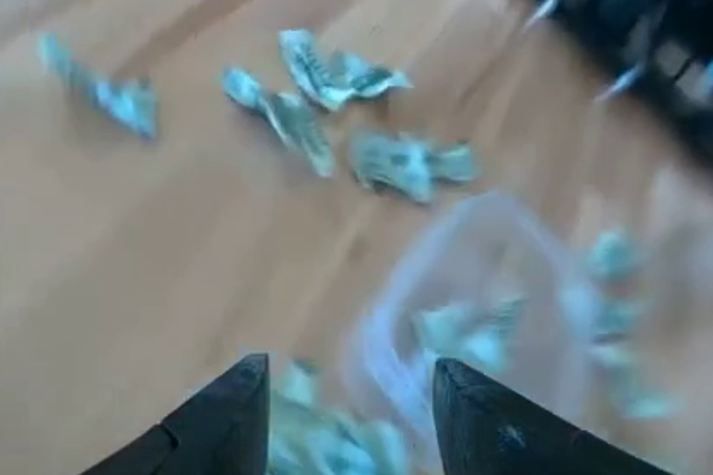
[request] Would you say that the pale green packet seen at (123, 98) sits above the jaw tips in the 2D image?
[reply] yes
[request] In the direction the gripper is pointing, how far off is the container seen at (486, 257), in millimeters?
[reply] 229 mm
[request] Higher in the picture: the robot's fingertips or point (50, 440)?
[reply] the robot's fingertips
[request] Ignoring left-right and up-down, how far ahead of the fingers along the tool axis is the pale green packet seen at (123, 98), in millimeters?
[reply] 174 mm
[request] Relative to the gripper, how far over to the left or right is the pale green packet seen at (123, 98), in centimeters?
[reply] 9.6 cm left
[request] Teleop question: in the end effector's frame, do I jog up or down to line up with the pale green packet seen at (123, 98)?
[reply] up
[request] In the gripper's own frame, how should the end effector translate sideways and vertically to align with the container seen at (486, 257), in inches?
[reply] 3.8 in right, 1.6 in down
